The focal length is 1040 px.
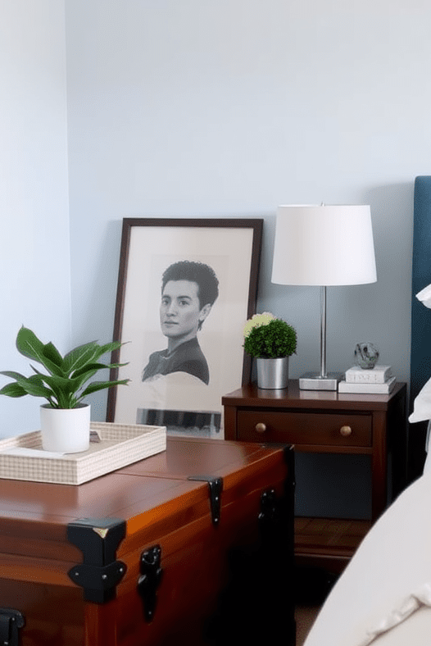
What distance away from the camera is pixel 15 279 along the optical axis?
139 inches

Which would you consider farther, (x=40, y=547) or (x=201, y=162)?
(x=201, y=162)

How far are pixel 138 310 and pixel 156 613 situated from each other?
1.70 m

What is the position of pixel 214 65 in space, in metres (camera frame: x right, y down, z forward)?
(0.00, -0.90, 3.68)

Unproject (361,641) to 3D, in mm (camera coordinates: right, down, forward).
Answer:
(193, 422, 1351)

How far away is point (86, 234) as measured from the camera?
3.91 meters

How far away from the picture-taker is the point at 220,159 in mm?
3695

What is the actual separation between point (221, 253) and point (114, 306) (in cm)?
47

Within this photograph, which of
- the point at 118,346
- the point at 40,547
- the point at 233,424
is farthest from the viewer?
the point at 233,424

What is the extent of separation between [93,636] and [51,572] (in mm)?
156

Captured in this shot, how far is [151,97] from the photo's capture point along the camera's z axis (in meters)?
3.76

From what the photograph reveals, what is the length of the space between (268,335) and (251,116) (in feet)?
2.72

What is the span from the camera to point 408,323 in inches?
139

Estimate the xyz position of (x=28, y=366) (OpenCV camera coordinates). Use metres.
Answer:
(-0.63, 0.15, 3.57)

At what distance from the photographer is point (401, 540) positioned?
159 centimetres

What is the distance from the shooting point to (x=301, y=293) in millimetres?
3624

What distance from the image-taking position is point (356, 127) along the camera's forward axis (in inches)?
139

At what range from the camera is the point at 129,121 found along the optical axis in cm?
380

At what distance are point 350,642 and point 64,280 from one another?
2702 mm

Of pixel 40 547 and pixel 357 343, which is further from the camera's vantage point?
pixel 357 343

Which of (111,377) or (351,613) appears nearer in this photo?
(351,613)

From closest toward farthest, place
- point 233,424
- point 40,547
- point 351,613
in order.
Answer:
point 351,613, point 40,547, point 233,424

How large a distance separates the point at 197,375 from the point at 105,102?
41.3 inches
